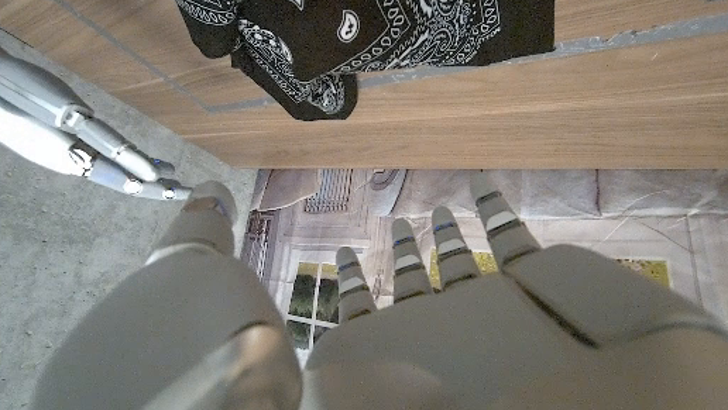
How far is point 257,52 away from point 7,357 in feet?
2.26

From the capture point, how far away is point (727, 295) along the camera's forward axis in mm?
379

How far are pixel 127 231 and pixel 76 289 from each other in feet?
0.46

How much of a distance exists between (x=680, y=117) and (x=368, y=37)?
40.1 cm

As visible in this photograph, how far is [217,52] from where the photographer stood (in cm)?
40.9

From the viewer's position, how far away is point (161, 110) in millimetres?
718

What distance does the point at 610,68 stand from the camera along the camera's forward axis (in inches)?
13.59

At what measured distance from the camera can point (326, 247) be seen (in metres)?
0.76

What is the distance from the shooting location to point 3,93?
23.9 centimetres

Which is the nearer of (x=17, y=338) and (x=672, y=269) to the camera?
(x=672, y=269)

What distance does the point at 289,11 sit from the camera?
0.777 feet

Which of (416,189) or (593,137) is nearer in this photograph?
(593,137)

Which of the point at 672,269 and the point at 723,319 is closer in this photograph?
the point at 723,319

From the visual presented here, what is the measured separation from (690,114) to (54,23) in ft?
2.95

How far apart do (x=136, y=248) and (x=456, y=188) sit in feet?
2.45

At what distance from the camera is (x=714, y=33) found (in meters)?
0.29

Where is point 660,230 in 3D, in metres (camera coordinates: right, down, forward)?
(0.426, 0.034, 0.445)

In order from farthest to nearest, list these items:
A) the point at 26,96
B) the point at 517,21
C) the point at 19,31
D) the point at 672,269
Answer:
the point at 19,31
the point at 672,269
the point at 517,21
the point at 26,96

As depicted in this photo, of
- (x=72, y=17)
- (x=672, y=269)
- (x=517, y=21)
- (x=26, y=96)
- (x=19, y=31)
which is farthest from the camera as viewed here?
(x=19, y=31)

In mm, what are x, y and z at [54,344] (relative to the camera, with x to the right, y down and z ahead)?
(-621, 259, 626)

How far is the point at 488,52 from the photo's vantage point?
1.159ft

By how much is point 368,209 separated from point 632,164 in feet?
1.57

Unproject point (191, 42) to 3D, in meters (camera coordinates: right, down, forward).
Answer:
(-0.255, -0.219, 0.478)
